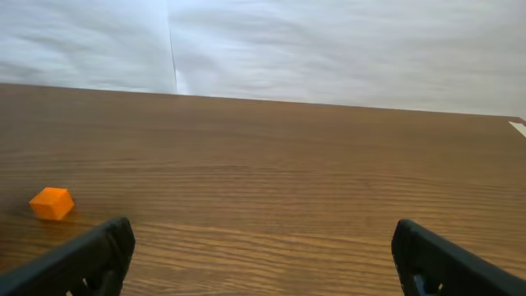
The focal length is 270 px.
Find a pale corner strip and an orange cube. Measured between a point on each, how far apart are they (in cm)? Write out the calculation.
Pale corner strip: pixel (518, 126), depth ≈ 57.7 cm
Orange cube: pixel (52, 204), depth ≈ 30.5 cm
Difference across the image ≈ 80.1 cm
Depth difference = 57.7 - 30.5 = 27.2 cm
Total distance = √(difference across the image² + depth difference²) = √(80.1² + 27.2²) = 84.6 cm
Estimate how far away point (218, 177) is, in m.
0.392
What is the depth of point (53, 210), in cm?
30.7
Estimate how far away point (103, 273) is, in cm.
8.6
